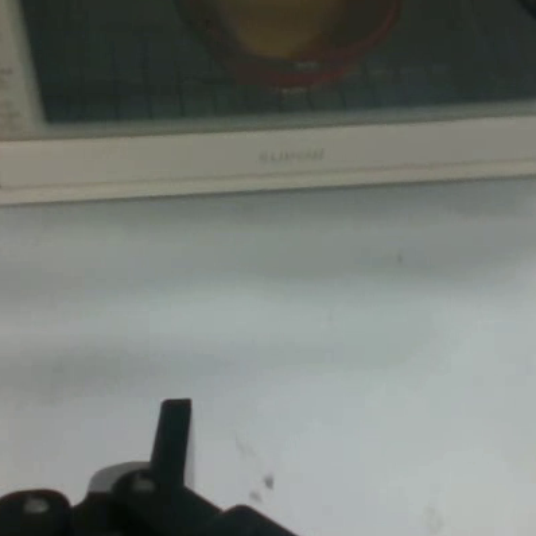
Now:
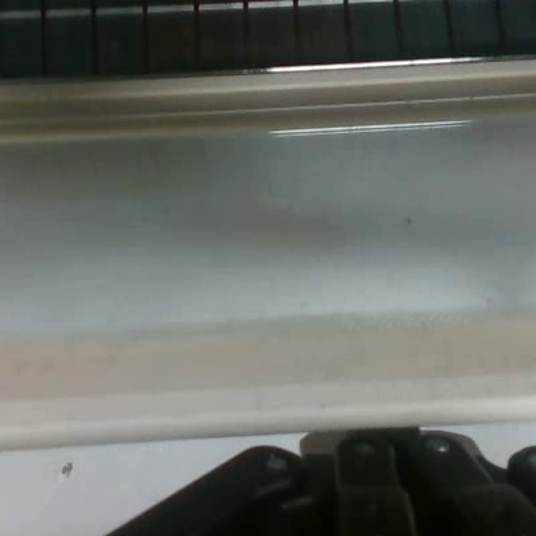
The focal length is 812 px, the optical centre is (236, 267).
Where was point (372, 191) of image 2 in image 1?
[374, 233]
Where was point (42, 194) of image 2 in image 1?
[141, 237]
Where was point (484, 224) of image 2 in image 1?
[455, 251]
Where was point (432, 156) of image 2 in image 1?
[413, 212]
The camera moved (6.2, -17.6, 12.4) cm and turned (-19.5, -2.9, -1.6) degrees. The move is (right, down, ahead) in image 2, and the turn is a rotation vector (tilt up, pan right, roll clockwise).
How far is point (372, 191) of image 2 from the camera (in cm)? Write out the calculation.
Same point in image 1: (374, 233)
Lens distortion: small
Without the rotation = (374, 233) rotated by (19.5, 2.9, 1.6) degrees = (434, -56)
Disparity in y = -56 − 191 = -247 px
Pixels from centre = -56 − 267 = -323 px
Depth = (focal length × move down − pixels from centre × move ahead) / disparity = (812 × (-17.6) − (-323) × 12.4) / (-247) = (-14291.2 − (-4005.2)) / (-247) = -10286 / (-247) = 41.6 cm
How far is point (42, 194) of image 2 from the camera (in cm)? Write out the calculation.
Same point in image 1: (141, 237)
Lens distortion: small
Without the rotation = (141, 237) rotated by (19.5, 2.9, 1.6) degrees = (182, -56)
Disparity in y = -56 − 194 = -250 px
Pixels from centre = -56 − 267 = -323 px
Depth = (focal length × move down − pixels from centre × move ahead) / disparity = (812 × (-17.6) − (-323) × 12.4) / (-250) = (-14291.2 − (-4005.2)) / (-250) = -10286 / (-250) = 41.1 cm
